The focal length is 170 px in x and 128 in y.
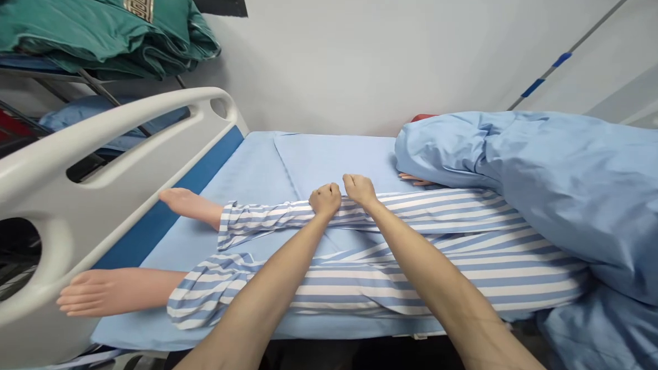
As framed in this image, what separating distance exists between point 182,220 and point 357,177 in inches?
19.39

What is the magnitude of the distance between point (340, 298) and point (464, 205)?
16.29 inches

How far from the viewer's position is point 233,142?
2.469 ft

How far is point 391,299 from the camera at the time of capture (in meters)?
0.28

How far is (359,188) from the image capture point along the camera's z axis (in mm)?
357

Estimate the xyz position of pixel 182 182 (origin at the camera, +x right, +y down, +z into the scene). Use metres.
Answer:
(-0.396, -0.008, 0.501)

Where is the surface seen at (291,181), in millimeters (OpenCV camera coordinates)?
(-128, -17, 606)

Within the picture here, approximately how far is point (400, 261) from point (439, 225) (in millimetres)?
243

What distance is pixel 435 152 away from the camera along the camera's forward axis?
0.49m

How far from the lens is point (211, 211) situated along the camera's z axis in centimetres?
40.4

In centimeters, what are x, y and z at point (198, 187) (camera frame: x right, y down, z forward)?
(-39.5, 0.9, 55.6)

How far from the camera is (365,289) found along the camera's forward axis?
28.8 centimetres

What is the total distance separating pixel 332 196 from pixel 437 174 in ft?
1.21

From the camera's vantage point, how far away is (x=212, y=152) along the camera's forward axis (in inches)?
24.43

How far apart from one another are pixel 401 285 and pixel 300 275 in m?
0.18

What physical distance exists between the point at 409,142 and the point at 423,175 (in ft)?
0.50

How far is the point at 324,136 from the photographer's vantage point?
0.86 m

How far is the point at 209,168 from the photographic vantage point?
605mm
